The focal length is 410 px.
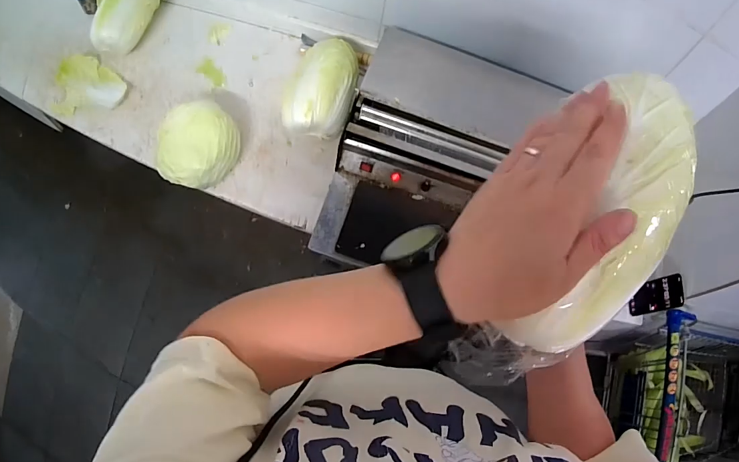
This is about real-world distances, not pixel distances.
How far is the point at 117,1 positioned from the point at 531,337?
104.9cm

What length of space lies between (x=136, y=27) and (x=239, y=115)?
385 mm

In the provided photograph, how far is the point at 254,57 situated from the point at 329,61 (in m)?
0.256

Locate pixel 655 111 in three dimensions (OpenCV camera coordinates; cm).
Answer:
(19.8, -7.5, 22.6)

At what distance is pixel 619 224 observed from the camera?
0.208 metres

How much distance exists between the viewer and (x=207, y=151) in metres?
0.707

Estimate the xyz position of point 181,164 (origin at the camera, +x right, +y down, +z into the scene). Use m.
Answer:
(-0.358, -0.111, 0.715)

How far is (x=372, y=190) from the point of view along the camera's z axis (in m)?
0.687

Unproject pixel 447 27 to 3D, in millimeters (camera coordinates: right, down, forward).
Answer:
(153, -406, 742)

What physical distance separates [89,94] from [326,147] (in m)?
0.635

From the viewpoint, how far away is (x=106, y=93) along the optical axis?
805 millimetres

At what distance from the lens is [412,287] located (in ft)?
0.818

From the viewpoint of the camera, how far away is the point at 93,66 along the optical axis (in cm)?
83.2

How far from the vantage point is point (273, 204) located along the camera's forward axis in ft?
2.585

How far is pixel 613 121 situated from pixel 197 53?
92.5 cm

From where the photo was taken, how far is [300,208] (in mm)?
793

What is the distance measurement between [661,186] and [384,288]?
0.195 meters

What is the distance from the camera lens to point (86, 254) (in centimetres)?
149.1
